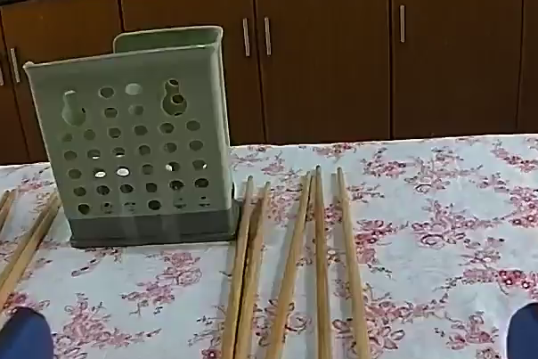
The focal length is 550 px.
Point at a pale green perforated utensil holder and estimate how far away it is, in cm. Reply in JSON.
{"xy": [134, 120], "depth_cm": 34.4}
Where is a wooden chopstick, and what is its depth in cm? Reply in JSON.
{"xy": [346, 216], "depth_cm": 39.1}
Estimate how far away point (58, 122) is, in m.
0.341
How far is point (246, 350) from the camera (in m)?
0.275
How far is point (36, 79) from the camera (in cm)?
32.6
